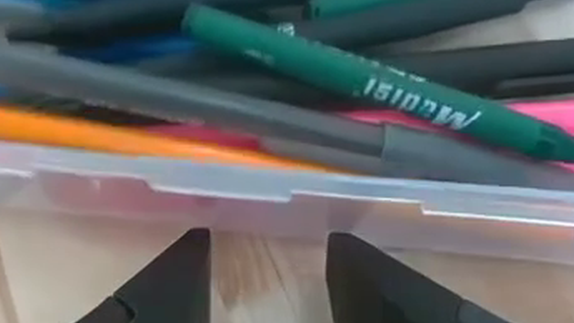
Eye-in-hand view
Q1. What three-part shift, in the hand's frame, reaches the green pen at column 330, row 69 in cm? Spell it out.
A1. right by one centimetre, up by three centimetres, forward by two centimetres

